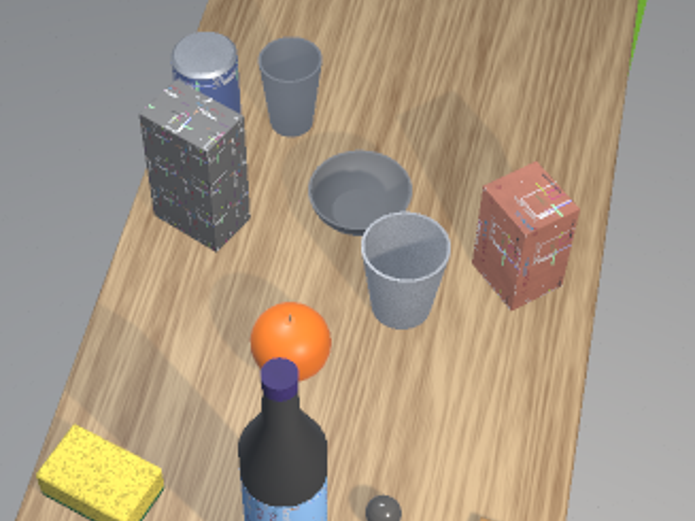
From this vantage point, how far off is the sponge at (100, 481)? 1.35 m
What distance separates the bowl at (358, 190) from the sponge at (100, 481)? 0.47 m
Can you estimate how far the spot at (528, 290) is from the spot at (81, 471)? 0.50 m
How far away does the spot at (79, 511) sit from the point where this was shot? 1.36 m
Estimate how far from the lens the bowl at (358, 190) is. 1.62 m
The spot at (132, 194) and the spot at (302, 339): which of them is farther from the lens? the spot at (132, 194)
